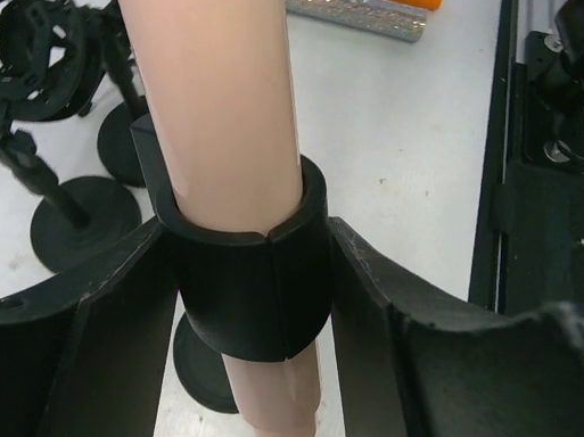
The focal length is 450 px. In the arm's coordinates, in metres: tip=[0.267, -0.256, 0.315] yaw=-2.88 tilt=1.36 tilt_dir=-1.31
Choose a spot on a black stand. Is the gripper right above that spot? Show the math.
Black stand: pixel (84, 213)
Spot straight below the gripper: (253, 223)
Gap right in the picture ≈ -0.176 m
Gap up in the picture ≈ 0.110 m
Picture right, in the arm's axes = (cos(yaw), sin(yaw)) = (cos(-2.88), sin(-2.88)) = (-0.966, -0.259)
Picture up, in the arm's axes = (-sin(yaw), cos(yaw)) = (0.259, -0.966)
Move = gap right × picture right + gap up × picture up = -0.176 × (-0.966, -0.259) + 0.110 × (0.259, -0.966) = (0.199, -0.061) m
Target = tip + move = (0.267, -0.256) + (0.199, -0.061) = (0.466, -0.317) m
Distance to move = √(0.199² + (-0.061)²) = 0.208 m
Lined up (within 0.02 m)? 0.208 ≥ 0.02, so no
